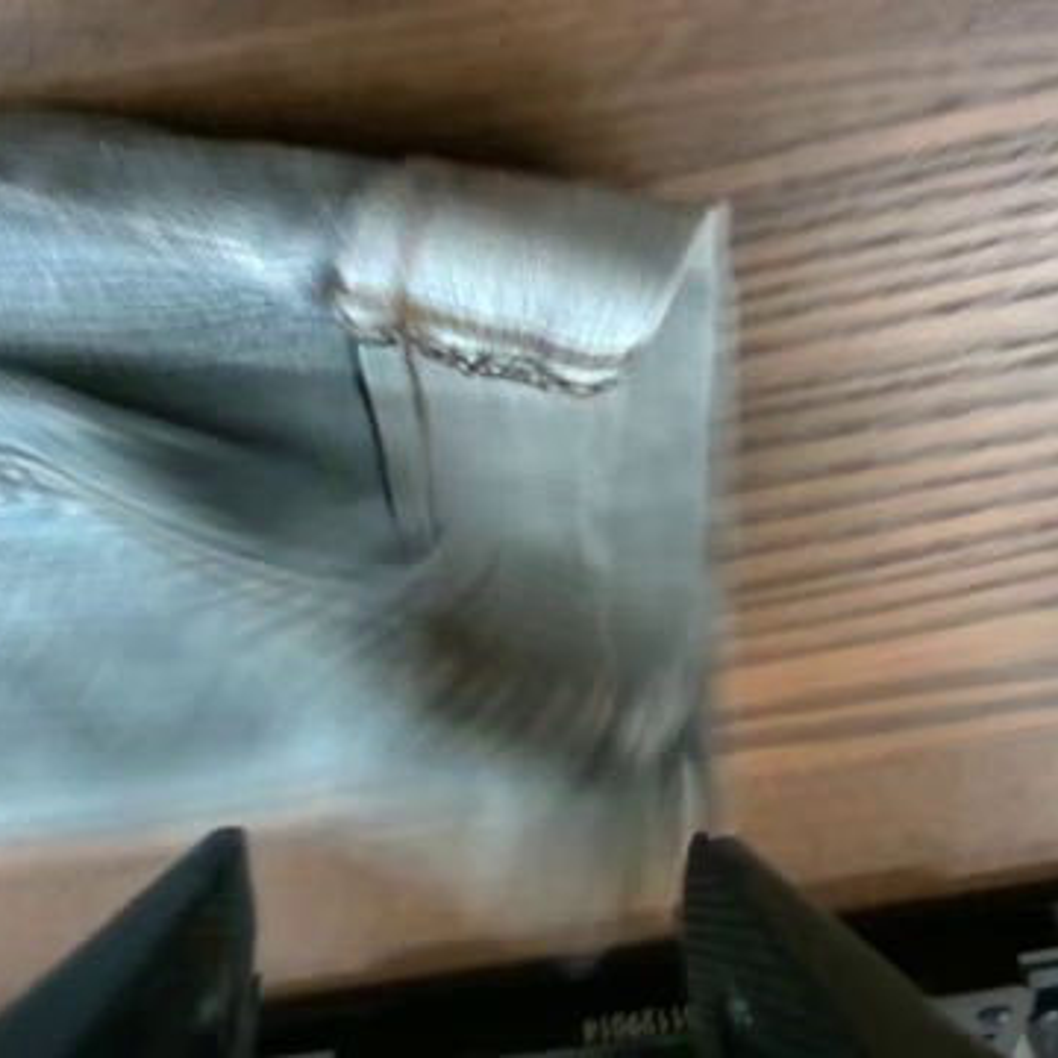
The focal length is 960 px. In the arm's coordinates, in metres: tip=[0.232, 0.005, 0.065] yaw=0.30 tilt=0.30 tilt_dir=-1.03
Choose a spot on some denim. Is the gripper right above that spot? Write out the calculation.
Denim: at (136, 454)
Spot straight below the gripper: (459, 448)
Gap right in the image ≈ -0.050 m
Gap up in the image ≈ 0.001 m
Image right, in the arm's axes = (cos(yaw), sin(yaw)) = (cos(0.30), sin(0.30)) = (0.955, 0.296)
Image up, in the arm's axes = (-sin(yaw), cos(yaw)) = (-0.296, 0.955)
Move = gap right × image right + gap up × image up = -0.050 × (0.955, 0.296) + 0.001 × (-0.296, 0.955) = (-0.048, -0.014) m
Goal = tip + move = (0.232, 0.005) + (-0.048, -0.014) = (0.184, -0.009) m
Distance to move = √((-0.048)² + (-0.014)²) = 0.050 m
Lined up (within 0.02 m)? 0.050 ≥ 0.02, so no
